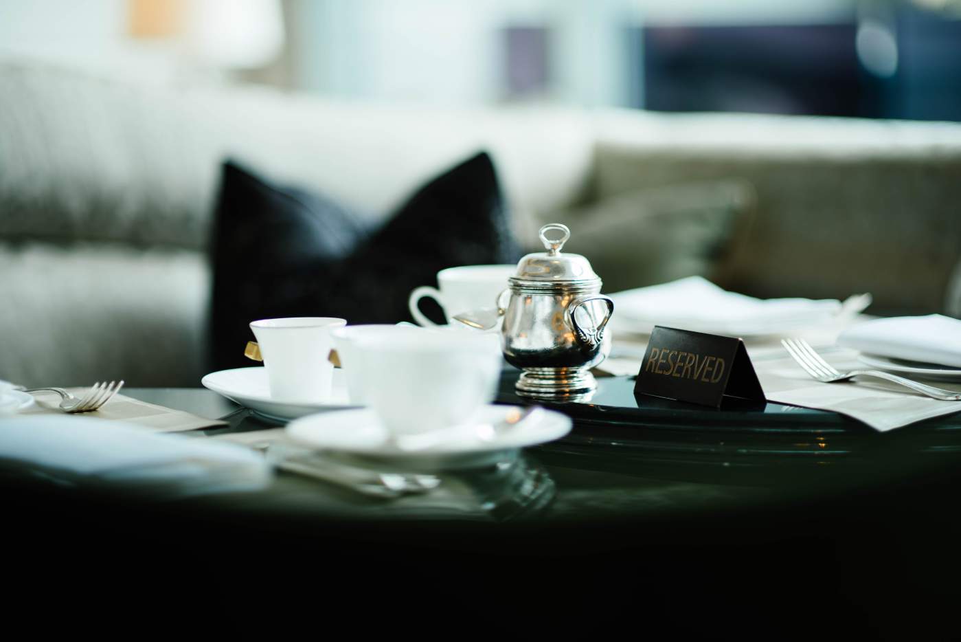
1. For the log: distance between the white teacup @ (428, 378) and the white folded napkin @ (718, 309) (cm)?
56.7 centimetres
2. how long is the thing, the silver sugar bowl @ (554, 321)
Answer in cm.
12.3 centimetres
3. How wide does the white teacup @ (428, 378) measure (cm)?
7.8 centimetres
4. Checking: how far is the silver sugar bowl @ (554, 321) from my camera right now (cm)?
98.7 centimetres
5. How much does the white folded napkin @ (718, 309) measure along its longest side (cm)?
22.9 centimetres
